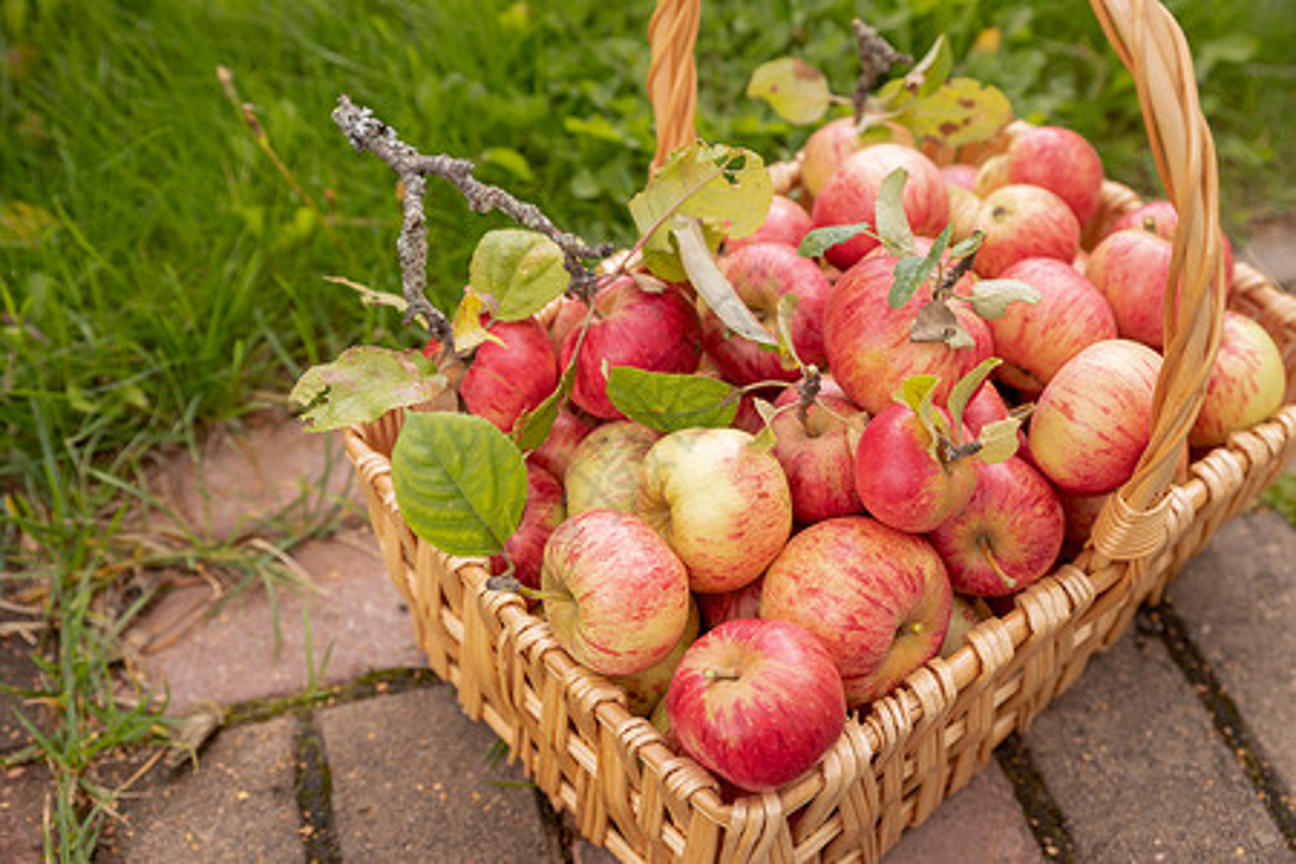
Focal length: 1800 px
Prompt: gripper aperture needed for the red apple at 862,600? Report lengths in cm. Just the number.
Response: 6.9

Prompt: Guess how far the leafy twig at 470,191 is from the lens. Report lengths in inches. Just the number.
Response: 27.5

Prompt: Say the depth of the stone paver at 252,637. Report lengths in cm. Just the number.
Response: 86.5

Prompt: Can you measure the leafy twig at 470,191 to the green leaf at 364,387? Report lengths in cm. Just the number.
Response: 8.7

